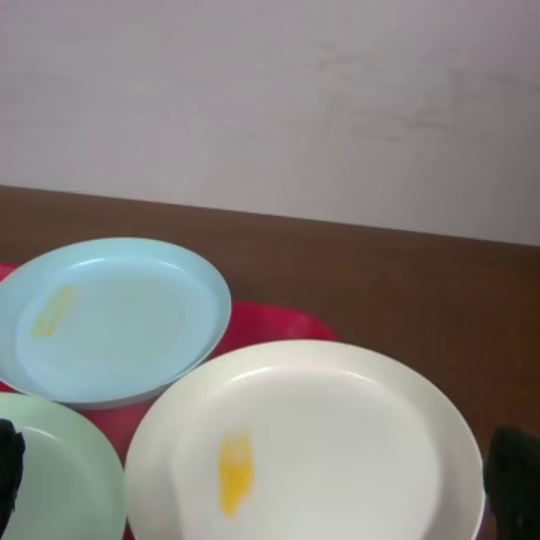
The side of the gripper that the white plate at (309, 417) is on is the right.
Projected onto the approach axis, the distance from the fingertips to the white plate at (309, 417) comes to 164 millimeters.
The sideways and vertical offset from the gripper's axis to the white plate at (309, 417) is 36 millimeters to the right and 138 millimeters down.
